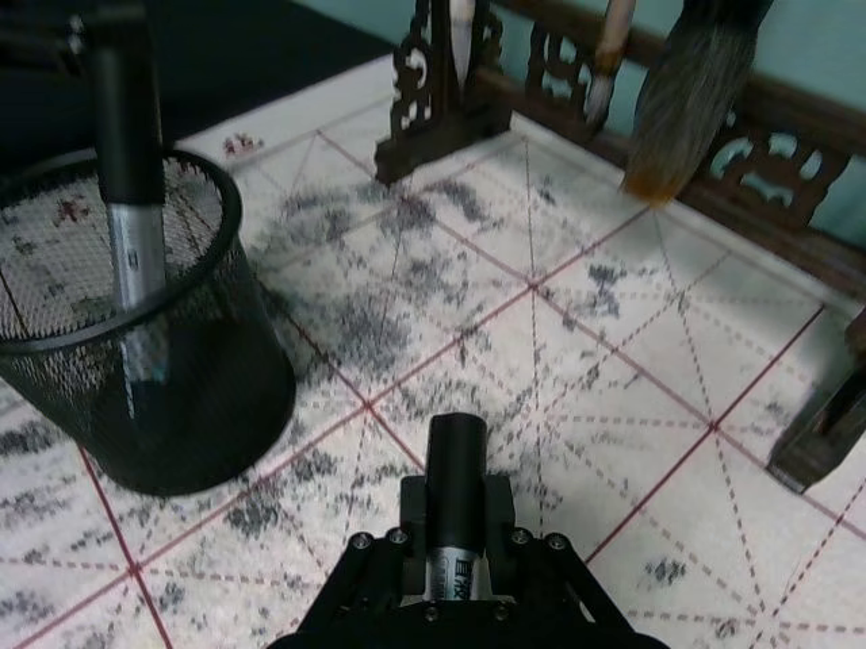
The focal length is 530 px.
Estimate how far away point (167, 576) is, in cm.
18.2
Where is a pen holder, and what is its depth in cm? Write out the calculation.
Location: (181, 431)
Endpoints: (80, 154), (182, 492)
Apparent span = sqrt((182 - 80)^2 + (492 - 154)^2) = 353 px
Physical span: about 12.5 cm
Distance = focal length * physical span / apparent span = 530 * 12.5 / 353 = 18.8 cm
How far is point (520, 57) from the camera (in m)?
0.374
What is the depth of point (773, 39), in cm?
27.0
